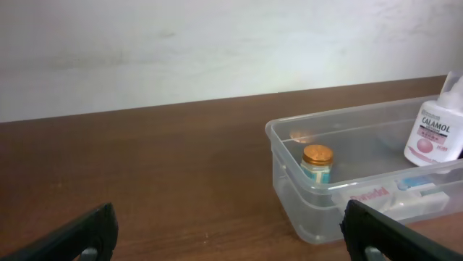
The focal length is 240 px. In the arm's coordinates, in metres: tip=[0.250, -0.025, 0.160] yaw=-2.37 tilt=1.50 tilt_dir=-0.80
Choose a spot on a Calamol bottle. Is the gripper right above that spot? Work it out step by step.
Calamol bottle: pixel (434, 134)
Where the gripper would land: below the image
Error right in the image ≈ 0.283 m
Error up in the image ≈ 0.218 m
Image right, in the arm's axes = (cos(yaw), sin(yaw)) = (cos(-2.37), sin(-2.37)) = (-0.717, -0.697)
Image up, in the arm's axes = (-sin(yaw), cos(yaw)) = (0.697, -0.717)
Move = error right * image right + error up * image up = 0.283 * (-0.717, -0.697) + 0.218 * (0.697, -0.717) = (-0.051, -0.354) m
Goal = tip + move = (0.250, -0.025) + (-0.051, -0.354) = (0.199, -0.379) m
Length of the move = sqrt((-0.051)^2 + (-0.354)^2) = 0.358 m
Lined up (within 0.02 m)? 0.358 >= 0.02, so no
